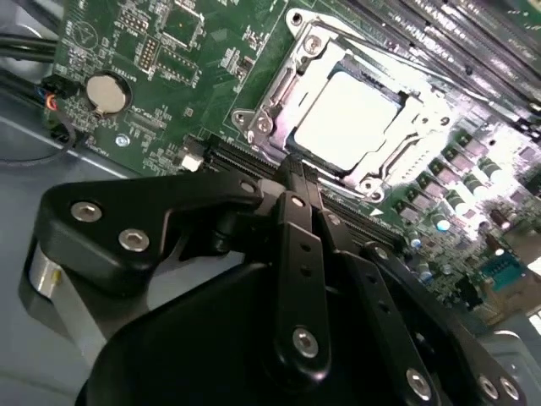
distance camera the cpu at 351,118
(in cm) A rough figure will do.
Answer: 17cm
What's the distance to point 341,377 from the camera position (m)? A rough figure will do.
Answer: 0.07m
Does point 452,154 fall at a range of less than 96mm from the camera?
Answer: no
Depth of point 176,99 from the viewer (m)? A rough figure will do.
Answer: 0.18m
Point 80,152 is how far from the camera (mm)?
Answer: 192mm
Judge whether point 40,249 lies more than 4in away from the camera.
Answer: no
